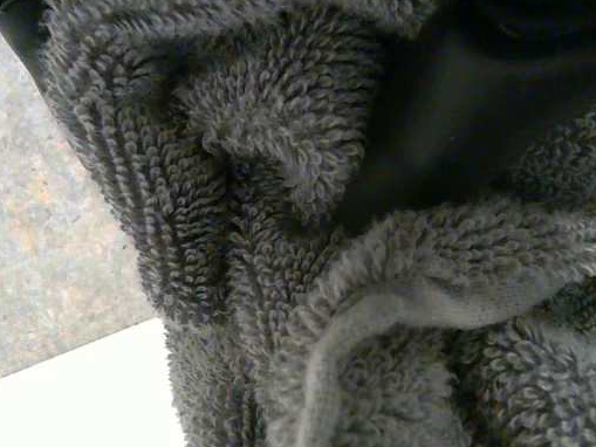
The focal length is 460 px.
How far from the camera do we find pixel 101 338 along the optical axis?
0.560 metres

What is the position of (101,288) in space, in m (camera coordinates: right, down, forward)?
(-0.245, 0.081, 0.560)

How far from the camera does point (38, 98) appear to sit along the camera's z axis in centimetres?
52.5

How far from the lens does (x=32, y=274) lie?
20.93 inches

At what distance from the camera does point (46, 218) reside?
534 mm

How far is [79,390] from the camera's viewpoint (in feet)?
1.364

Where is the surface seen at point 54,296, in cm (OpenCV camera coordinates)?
(-29.4, 8.8, 54.1)

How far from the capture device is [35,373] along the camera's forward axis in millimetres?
500

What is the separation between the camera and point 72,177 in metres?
0.543

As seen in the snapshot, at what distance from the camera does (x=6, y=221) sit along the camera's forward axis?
1.703ft

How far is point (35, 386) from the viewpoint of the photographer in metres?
0.462
